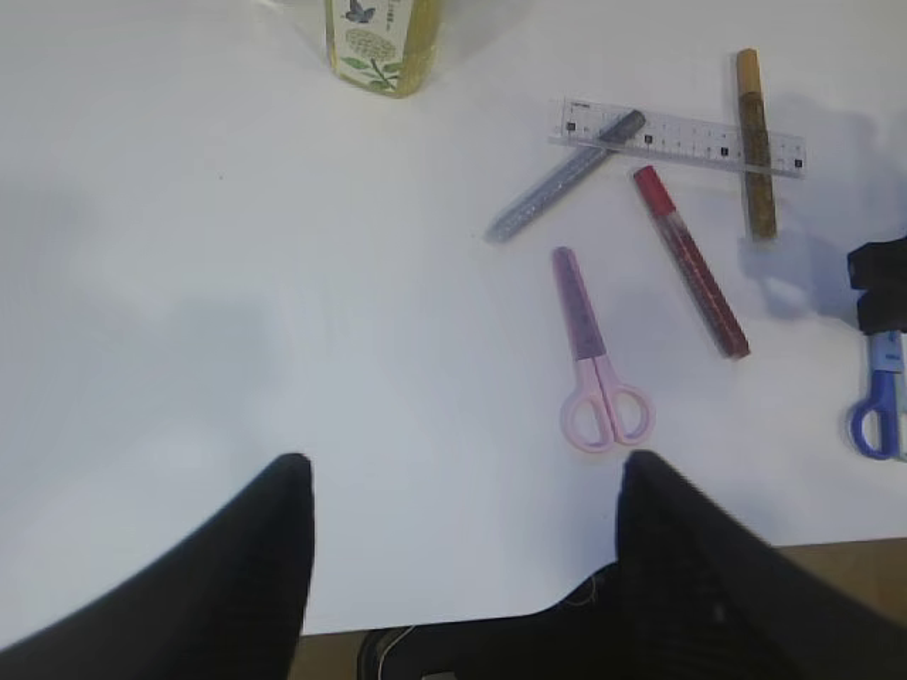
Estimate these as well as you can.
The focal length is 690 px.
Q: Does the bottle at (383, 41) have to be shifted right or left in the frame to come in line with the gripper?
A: right
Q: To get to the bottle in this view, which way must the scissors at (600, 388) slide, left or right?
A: left
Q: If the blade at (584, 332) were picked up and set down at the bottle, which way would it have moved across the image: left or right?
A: left
